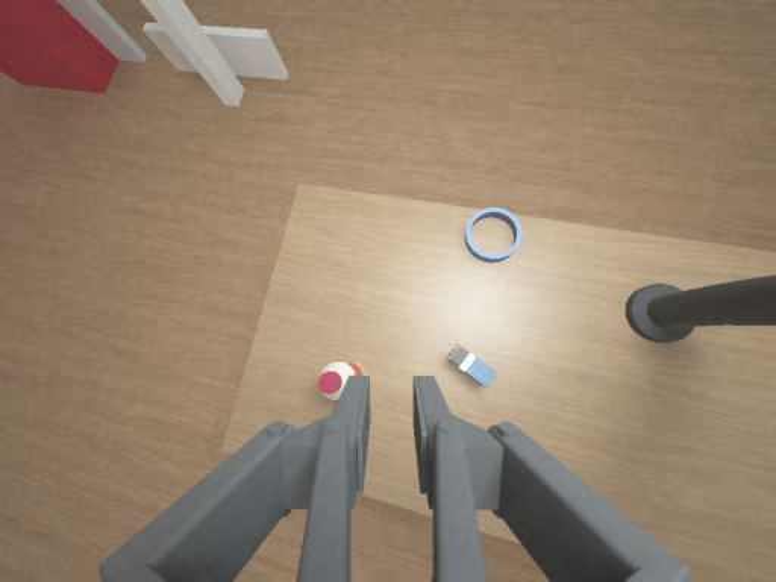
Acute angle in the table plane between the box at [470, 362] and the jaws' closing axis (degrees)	38
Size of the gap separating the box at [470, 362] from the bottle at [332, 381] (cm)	13.9
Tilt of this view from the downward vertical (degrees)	14
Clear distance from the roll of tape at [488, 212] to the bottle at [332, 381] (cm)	27.2
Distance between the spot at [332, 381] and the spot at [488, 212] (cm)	37.6
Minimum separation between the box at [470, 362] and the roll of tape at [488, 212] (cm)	15.2
